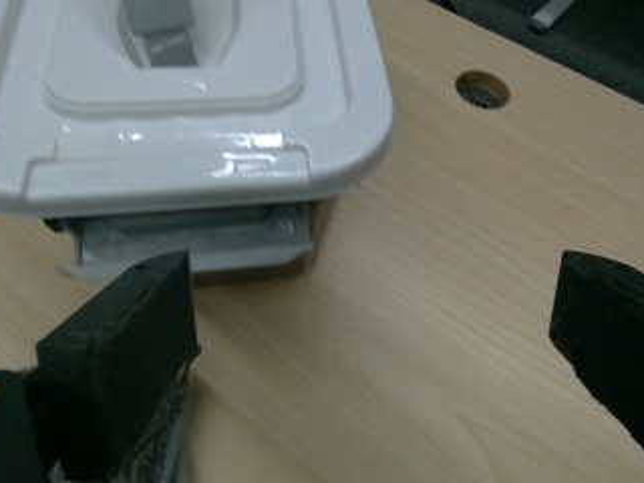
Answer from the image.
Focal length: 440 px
### Estimate how far from the lens the grey handle near (x=155, y=25) is. I need it in millimeters. Answer in JSON.
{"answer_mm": 171}

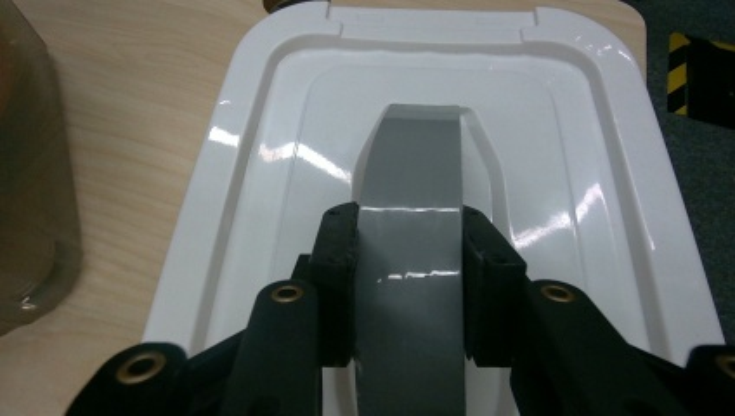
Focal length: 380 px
### Estimate how far from the lens point (x=40, y=219) is. I need it in millimeters. Answer in JSON.
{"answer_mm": 188}

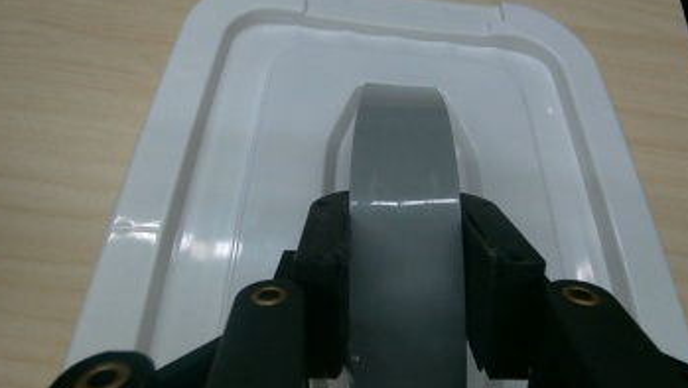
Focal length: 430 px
### Estimate how far from the lens the white container lid near (x=200, y=190) is. I need it in millimeters. Answer in JSON.
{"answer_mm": 162}

